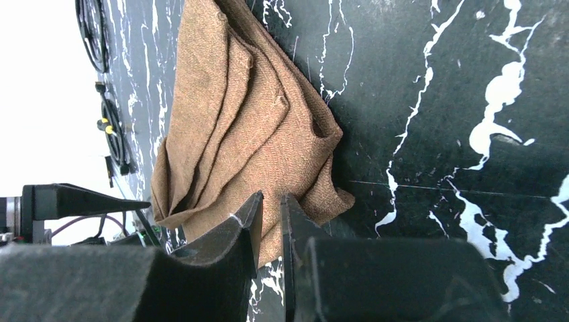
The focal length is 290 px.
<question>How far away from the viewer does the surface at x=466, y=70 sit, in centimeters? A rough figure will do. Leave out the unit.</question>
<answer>9</answer>
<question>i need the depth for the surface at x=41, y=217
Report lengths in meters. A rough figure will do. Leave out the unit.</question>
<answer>0.18</answer>
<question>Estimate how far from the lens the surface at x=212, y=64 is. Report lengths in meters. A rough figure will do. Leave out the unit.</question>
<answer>0.17</answer>
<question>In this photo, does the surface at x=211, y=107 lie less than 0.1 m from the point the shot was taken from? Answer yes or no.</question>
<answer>no</answer>
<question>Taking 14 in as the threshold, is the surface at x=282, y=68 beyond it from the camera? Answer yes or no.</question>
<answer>no</answer>
